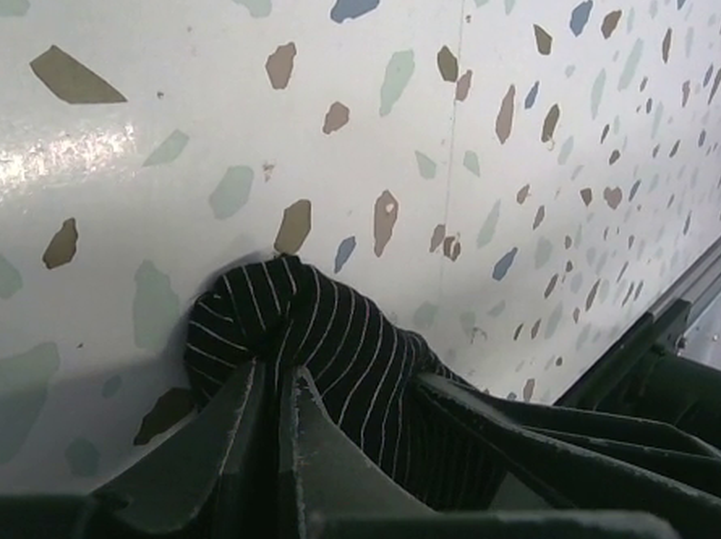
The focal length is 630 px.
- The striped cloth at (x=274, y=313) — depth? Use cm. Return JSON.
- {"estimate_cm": 15.2}
